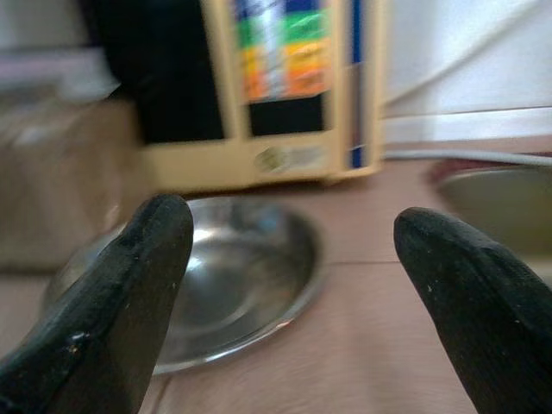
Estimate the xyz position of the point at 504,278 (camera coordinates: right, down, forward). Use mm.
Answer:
(42, 13, 64)

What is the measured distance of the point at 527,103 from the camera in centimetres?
44.2

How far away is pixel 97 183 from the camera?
24.6 cm

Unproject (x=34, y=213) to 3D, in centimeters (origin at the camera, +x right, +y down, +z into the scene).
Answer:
(-16.1, 0.4, 22.7)

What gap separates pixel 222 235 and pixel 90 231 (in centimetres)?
9.4

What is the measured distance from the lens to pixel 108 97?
25.9 cm

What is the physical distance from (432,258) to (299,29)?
0.239 m

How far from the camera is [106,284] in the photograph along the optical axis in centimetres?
6.3

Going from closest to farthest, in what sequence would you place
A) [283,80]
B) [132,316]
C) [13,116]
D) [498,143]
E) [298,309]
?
[132,316] → [298,309] → [13,116] → [283,80] → [498,143]

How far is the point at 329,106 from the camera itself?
0.292 metres

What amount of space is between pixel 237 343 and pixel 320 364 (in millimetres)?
42

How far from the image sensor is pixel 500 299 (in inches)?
2.41

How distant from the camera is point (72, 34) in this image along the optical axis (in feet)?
0.874

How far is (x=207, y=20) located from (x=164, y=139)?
10.5 centimetres

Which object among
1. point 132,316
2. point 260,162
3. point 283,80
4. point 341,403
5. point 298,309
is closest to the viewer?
point 132,316

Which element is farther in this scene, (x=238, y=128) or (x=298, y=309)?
(x=238, y=128)

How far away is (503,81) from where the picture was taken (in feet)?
1.417

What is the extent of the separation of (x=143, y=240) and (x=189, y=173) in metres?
0.254

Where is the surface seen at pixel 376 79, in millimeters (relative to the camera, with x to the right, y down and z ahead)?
(82, -106, 288)

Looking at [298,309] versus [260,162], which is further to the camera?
[260,162]

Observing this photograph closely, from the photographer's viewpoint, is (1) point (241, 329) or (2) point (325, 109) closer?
(1) point (241, 329)

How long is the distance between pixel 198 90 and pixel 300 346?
0.216 metres

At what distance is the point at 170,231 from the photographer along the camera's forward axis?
84 millimetres
